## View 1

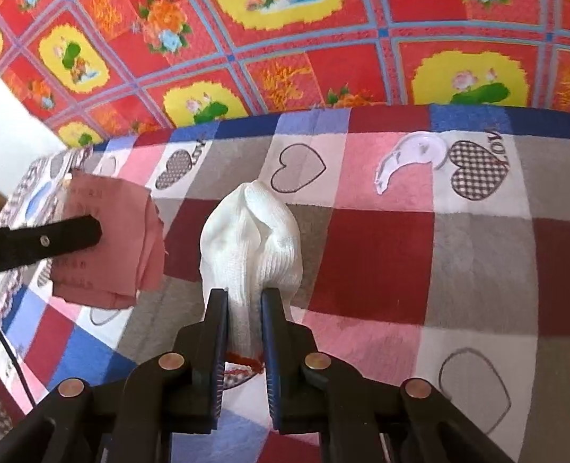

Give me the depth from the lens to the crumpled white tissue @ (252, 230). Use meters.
0.128 m

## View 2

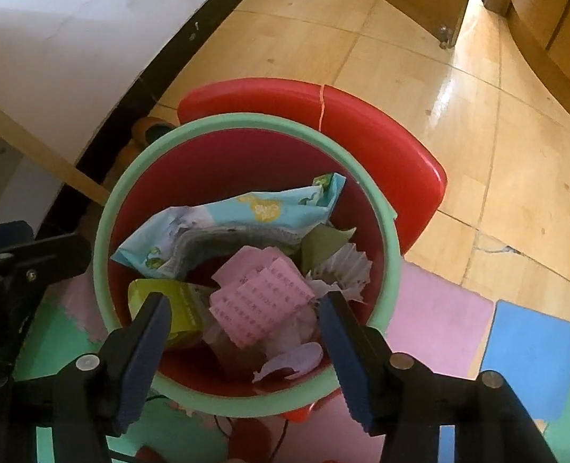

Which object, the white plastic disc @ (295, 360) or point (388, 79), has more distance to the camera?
point (388, 79)

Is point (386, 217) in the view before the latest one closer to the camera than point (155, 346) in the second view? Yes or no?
no

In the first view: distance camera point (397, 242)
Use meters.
0.206 m

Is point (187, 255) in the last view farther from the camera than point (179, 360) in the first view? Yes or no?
yes

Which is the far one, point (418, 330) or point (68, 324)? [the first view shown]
point (68, 324)

